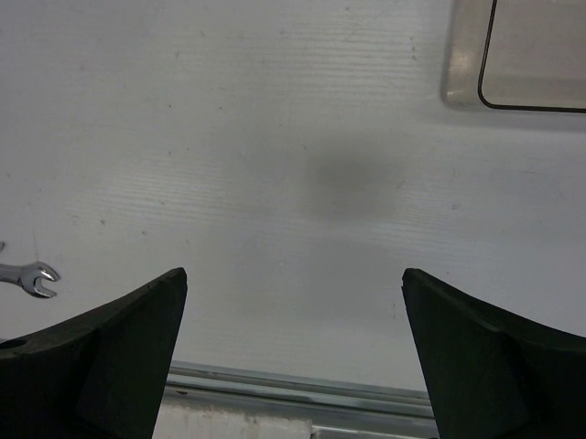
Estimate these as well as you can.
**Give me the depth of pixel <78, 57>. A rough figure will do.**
Maybe 23 cm.

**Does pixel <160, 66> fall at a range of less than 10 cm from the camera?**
Nope.

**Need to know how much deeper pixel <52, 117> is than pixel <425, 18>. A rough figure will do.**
My estimate is 4 cm.

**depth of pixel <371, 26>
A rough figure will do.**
21 cm from the camera.

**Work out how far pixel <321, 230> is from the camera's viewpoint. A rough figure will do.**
About 24 cm from the camera.

